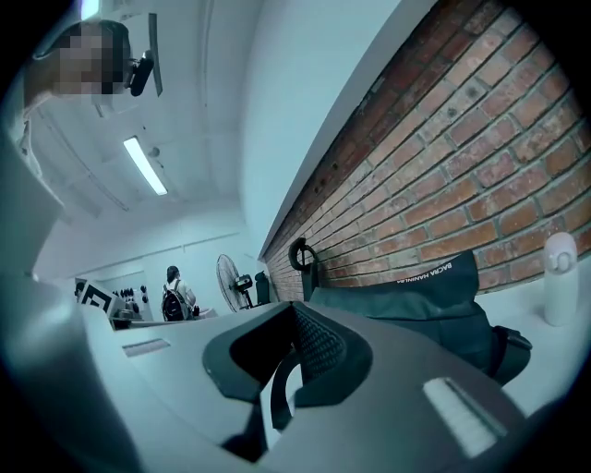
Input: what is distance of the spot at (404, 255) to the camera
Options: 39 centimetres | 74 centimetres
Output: 39 centimetres
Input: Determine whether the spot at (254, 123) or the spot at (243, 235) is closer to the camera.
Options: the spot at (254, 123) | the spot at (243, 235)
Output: the spot at (254, 123)
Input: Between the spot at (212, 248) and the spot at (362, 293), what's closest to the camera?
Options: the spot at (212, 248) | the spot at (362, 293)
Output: the spot at (362, 293)
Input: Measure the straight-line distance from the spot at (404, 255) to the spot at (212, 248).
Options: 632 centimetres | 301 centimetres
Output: 301 centimetres
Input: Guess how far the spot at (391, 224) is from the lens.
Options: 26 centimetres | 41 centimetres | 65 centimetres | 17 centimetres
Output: 41 centimetres
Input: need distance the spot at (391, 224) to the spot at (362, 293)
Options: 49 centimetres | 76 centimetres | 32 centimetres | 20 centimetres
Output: 32 centimetres
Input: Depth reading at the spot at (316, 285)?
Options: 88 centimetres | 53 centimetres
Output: 53 centimetres
